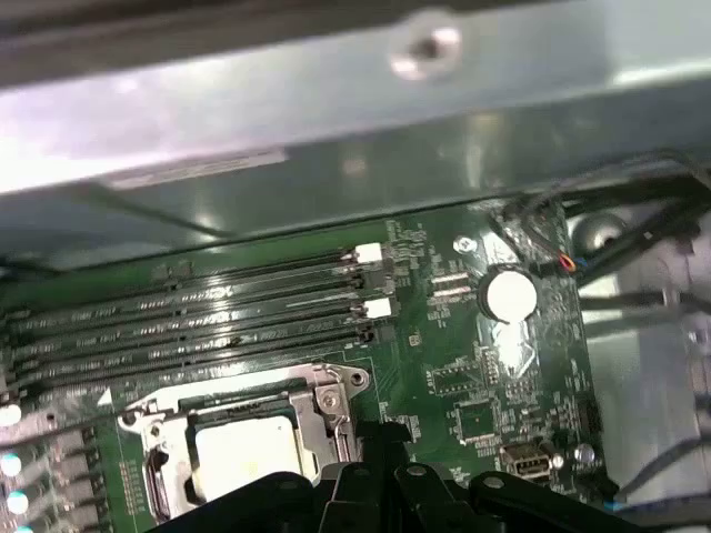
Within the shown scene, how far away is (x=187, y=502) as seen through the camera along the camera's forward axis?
170 millimetres

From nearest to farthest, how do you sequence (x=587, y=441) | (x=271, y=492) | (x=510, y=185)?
(x=271, y=492) < (x=510, y=185) < (x=587, y=441)

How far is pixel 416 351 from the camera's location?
182 millimetres

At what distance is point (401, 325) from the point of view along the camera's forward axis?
182 millimetres

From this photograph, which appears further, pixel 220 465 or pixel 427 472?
pixel 220 465

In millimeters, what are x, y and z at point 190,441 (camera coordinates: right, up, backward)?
(-65, -67, -173)

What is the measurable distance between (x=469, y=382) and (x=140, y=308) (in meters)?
0.138

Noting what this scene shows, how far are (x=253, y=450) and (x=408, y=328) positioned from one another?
0.078 metres

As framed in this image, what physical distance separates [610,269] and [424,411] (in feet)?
0.339

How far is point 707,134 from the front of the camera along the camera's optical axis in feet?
0.422

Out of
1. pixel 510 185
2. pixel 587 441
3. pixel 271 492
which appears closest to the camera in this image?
pixel 271 492

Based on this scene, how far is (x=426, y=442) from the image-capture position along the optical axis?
0.600ft

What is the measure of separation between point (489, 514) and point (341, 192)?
9.0cm

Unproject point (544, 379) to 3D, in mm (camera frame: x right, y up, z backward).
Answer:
(80, -45, -184)

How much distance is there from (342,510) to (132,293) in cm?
12.9

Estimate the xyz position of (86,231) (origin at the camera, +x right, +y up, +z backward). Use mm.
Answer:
(-70, 11, -114)

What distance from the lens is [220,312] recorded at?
178 mm

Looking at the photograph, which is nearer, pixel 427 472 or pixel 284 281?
pixel 427 472

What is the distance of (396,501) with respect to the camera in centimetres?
11.0

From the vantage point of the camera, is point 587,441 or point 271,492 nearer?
point 271,492

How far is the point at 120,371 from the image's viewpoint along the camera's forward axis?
0.587ft

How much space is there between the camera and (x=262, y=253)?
17.8 cm
